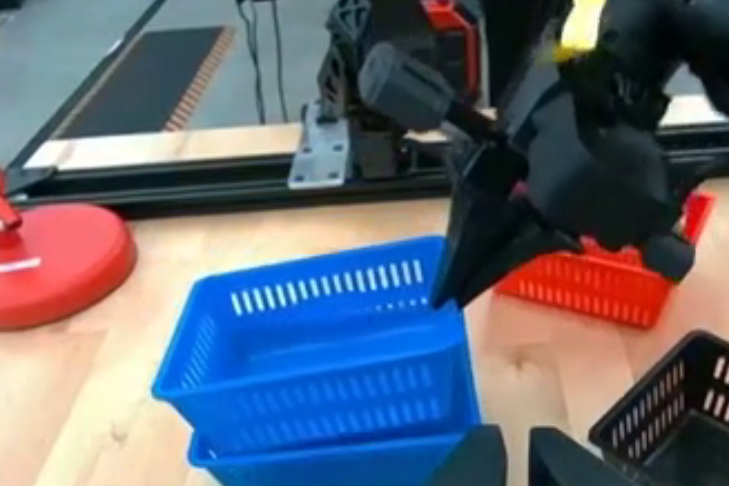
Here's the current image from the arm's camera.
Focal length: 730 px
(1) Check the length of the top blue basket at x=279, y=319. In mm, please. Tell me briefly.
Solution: Probably 174 mm.
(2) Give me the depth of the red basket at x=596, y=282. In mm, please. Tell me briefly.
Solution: 492 mm, roughly.
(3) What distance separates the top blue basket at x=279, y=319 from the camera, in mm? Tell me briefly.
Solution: Around 448 mm.
